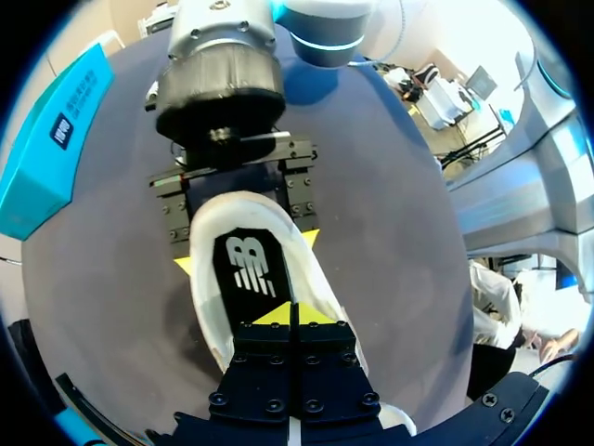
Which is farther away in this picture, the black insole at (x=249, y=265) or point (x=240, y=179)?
Point (x=240, y=179).
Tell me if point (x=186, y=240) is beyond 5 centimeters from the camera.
Yes.
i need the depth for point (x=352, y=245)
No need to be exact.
22 centimeters.
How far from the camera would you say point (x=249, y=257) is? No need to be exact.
16 centimeters.
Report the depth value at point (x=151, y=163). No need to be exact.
19 centimeters.
